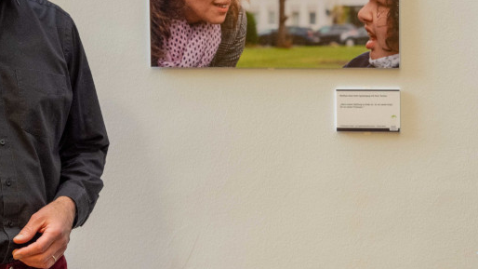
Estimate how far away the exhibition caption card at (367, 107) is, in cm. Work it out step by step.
Edge pixels: (334, 109), (400, 110)
True size ≈ 17.9 cm
Apparent size = √((400 - 334)² + (110 - 109)²) = 66 px
Focal length ≈ 790 px
Distance from the camera = focal length × true size / apparent size = 790 × 17.9 / 66 = 214.3 cm
